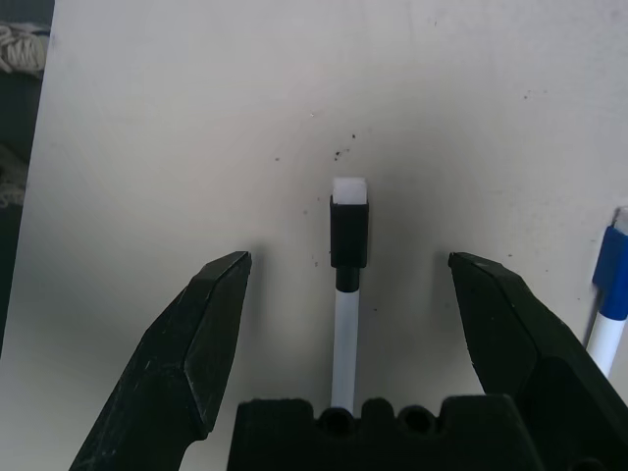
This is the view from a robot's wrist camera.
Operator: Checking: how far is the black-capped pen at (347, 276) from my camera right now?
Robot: 146 mm, roughly.
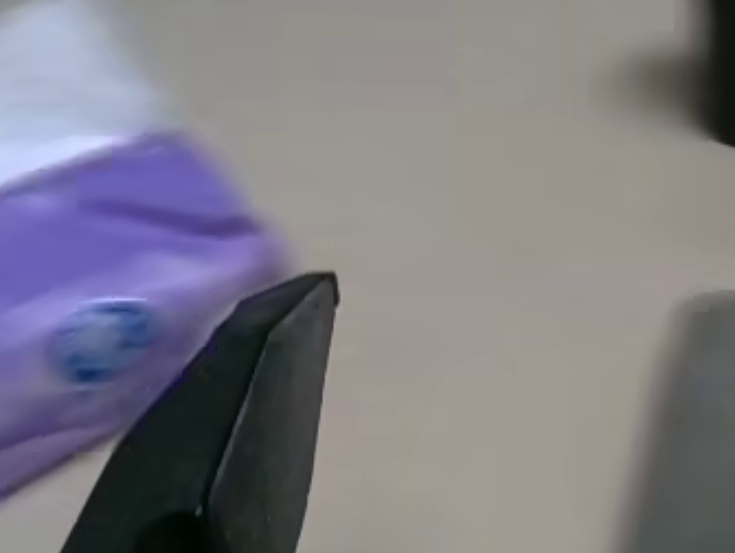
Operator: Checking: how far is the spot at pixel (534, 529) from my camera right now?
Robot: 224 mm, roughly.
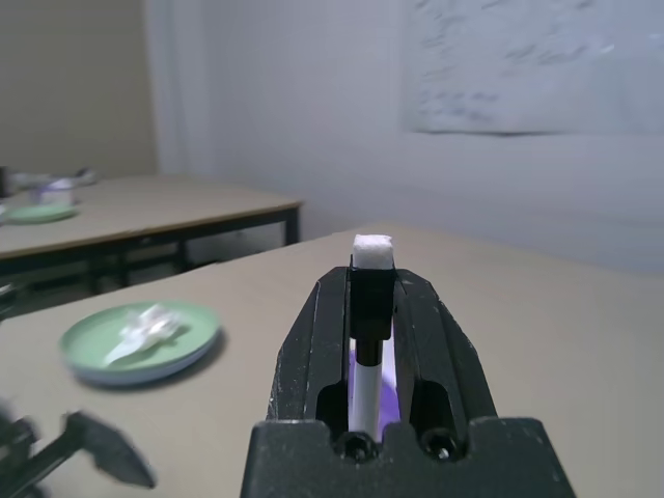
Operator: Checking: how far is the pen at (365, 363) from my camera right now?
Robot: 130 mm, roughly.
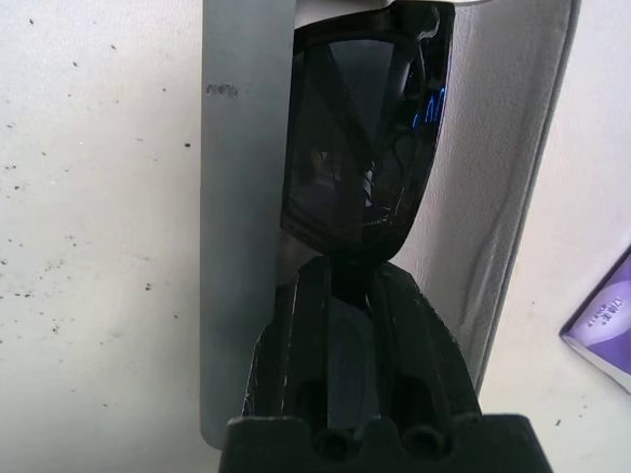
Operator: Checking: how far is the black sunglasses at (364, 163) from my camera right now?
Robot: 117 mm, roughly.
